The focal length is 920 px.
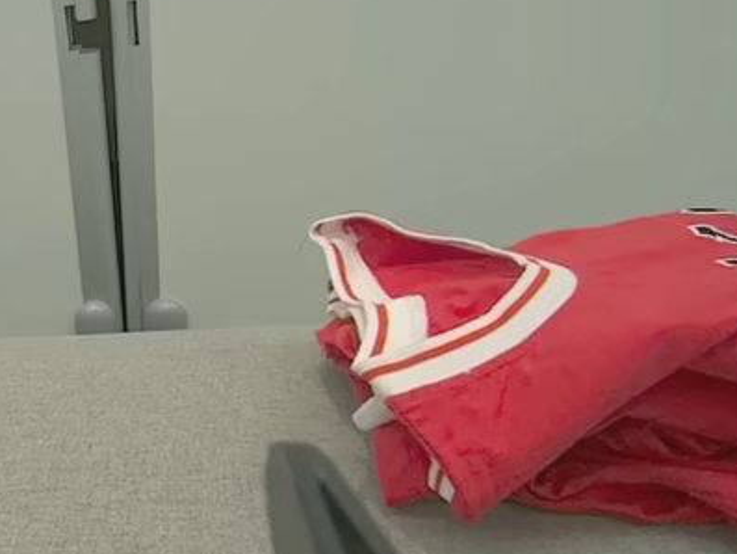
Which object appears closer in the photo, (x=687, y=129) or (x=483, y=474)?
(x=483, y=474)

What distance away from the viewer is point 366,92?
838 millimetres

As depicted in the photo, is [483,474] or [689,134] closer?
[483,474]

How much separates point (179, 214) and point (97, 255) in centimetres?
8.5

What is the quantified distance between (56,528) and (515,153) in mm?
644

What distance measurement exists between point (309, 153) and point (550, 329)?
1.774 feet

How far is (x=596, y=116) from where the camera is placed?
0.89m

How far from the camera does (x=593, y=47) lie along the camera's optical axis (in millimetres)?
867

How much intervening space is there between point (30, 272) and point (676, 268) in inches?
24.03

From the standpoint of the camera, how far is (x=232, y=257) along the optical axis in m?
0.86

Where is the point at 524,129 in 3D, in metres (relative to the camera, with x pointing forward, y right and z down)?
(0.878, 0.122, -0.120)

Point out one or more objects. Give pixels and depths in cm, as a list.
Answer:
- jersey [646, 369]: 31.4 cm

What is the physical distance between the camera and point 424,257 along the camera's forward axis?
435 mm

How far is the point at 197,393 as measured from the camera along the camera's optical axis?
1.377ft

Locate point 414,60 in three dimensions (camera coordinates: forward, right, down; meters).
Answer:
(0.838, 0.033, -0.176)

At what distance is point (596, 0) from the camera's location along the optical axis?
85.4cm

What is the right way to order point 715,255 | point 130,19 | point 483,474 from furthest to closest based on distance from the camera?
point 130,19
point 715,255
point 483,474

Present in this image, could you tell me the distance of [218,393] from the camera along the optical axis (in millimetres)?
421
